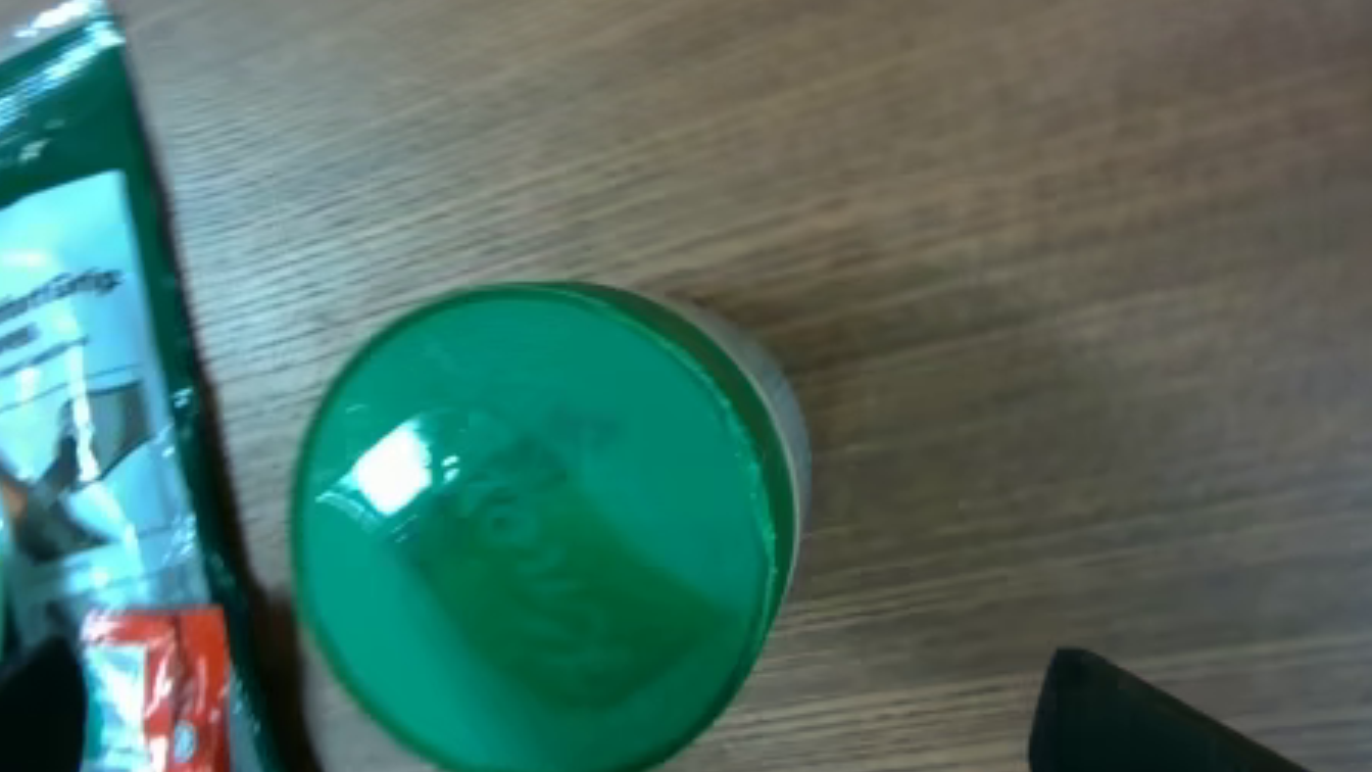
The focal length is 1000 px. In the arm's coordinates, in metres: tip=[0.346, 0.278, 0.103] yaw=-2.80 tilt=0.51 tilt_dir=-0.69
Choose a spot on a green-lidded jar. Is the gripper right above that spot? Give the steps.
Green-lidded jar: pixel (555, 470)
Where the gripper would land: (617, 621)
Error right in the image ≈ -0.009 m
Error up in the image ≈ 0.018 m
Image right, in the arm's axes = (cos(yaw), sin(yaw)) = (cos(-2.80), sin(-2.80)) = (-0.942, -0.335)
Image up, in the arm's axes = (-sin(yaw), cos(yaw)) = (0.335, -0.942)
Move = error right × image right + error up × image up = -0.009 × (-0.942, -0.335) + 0.018 × (0.335, -0.942) = (0.015, -0.014) m
Goal = tip + move = (0.346, 0.278) + (0.015, -0.014) = (0.361, 0.264) m
Length of the move = √(0.015² + (-0.014)²) = 0.021 m
Lined up (within 0.02 m)? 0.021 ≥ 0.02, so no
